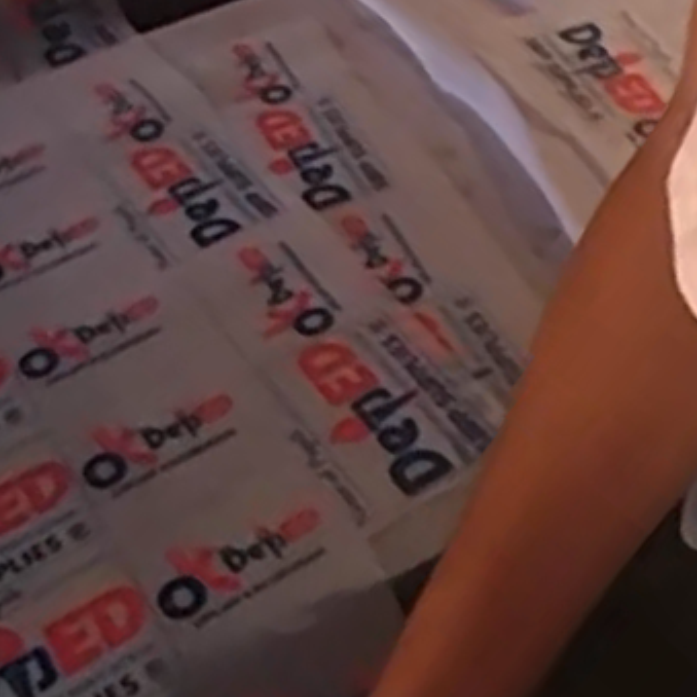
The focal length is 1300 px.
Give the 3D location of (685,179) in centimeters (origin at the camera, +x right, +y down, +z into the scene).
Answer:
(9.6, -4.8, 36.5)

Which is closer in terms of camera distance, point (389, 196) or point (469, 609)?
point (469, 609)

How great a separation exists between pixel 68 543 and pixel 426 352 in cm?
23.3

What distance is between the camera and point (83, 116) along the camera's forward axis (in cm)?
98.8

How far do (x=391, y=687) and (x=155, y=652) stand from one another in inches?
9.07

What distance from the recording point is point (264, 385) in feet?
2.567

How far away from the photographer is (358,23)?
1.040m

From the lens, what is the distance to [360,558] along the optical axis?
0.702m

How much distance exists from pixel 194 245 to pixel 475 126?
235 mm

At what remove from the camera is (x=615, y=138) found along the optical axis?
0.935 metres

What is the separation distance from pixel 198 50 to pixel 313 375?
1.276ft

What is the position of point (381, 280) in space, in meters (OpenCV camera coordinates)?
(0.021, -0.045, 0.840)

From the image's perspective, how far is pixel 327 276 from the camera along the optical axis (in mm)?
846

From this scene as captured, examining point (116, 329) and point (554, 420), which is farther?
point (116, 329)

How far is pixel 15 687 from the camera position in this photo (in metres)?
0.662

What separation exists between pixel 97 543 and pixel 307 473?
118 millimetres

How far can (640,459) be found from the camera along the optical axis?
0.475 meters

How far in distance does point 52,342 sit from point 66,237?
0.315ft

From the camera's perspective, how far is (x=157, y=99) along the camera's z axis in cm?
100.2

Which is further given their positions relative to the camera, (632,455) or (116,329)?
(116,329)

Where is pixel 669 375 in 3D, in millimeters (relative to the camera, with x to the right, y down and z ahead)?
(116, 9, 473)
